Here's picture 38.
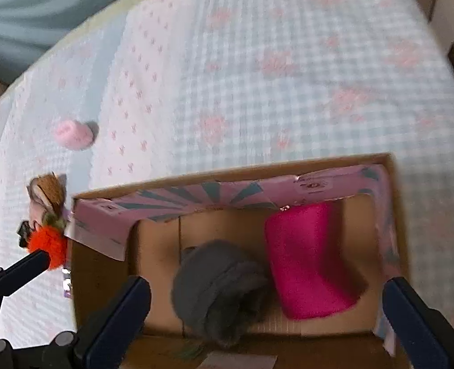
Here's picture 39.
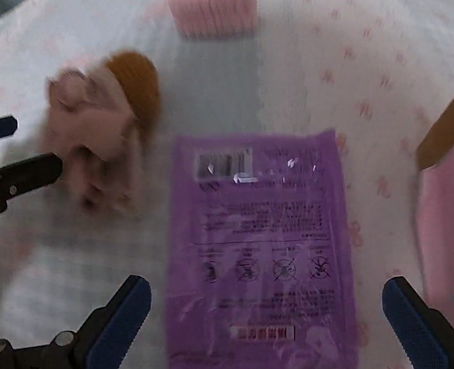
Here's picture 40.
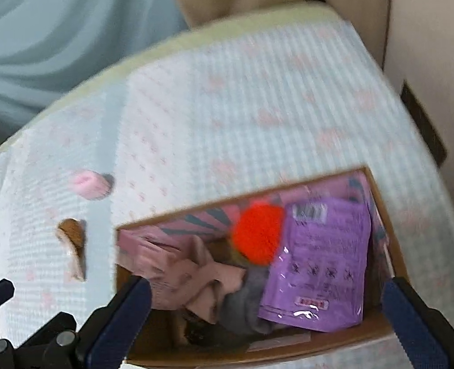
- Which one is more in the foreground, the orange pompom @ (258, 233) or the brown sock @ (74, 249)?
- the orange pompom
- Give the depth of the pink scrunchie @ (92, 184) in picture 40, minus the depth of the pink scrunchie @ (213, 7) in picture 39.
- 11.2 inches
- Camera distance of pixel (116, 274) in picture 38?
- 12.2 inches
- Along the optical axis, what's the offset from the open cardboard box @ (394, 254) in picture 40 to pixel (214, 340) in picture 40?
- 3.5 inches
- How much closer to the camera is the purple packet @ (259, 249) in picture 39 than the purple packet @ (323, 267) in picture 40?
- 4.8 inches
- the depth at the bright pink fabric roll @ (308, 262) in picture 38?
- 8.5 inches
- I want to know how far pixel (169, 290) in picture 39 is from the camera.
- 5.7 inches
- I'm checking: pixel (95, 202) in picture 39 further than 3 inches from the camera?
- yes
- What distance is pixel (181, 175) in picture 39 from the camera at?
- 6.7 inches
